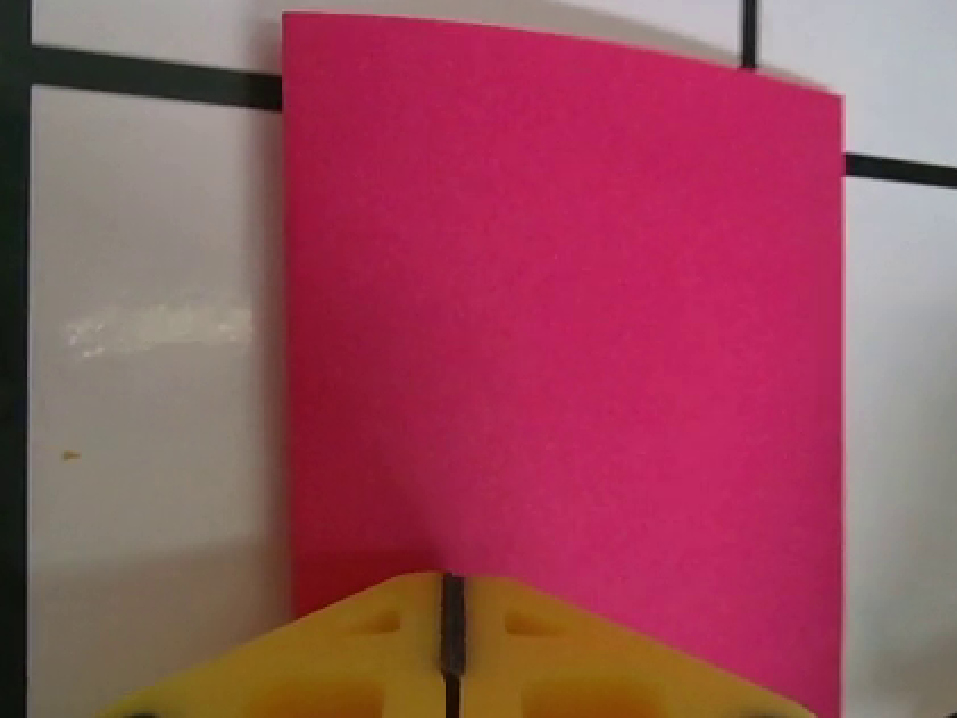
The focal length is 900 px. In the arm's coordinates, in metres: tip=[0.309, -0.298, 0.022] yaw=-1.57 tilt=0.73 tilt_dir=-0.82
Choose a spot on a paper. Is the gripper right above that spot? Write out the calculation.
Paper: at (564, 332)
Spot straight below the gripper: (396, 587)
Error right in the picture ≈ 0.023 m
Error up in the picture ≈ 0.030 m
Picture right, in the arm's axes = (cos(yaw), sin(yaw)) = (cos(-1.57), sin(-1.57)) = (0.001, -1.000)
Picture up, in the arm's axes = (-sin(yaw), cos(yaw)) = (1.000, 0.001)
Move = error right × picture right + error up × picture up = 0.023 × (0.001, -1.000) + 0.030 × (1.000, 0.001) = (0.030, -0.023) m
Goal = tip + move = (0.309, -0.298) + (0.030, -0.023) = (0.339, -0.321) m
Length of the move = √(0.030² + (-0.023)²) = 0.038 m
Lined up (within 0.02 m)? 0.038 ≥ 0.02, so no
